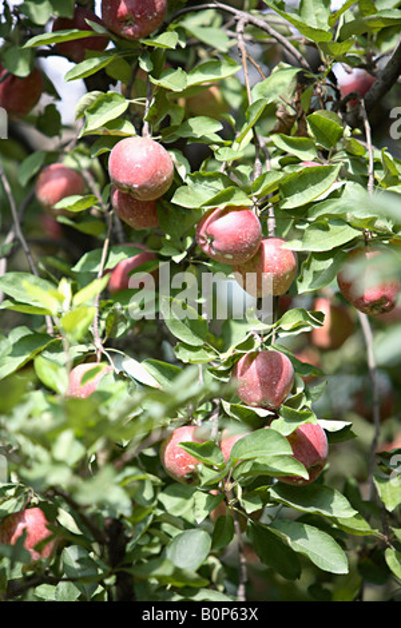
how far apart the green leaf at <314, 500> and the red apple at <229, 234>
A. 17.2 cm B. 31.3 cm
B. 31.3 cm
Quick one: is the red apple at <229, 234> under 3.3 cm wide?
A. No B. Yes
A. No
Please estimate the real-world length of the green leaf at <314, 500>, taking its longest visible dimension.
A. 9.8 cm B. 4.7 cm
A. 9.8 cm
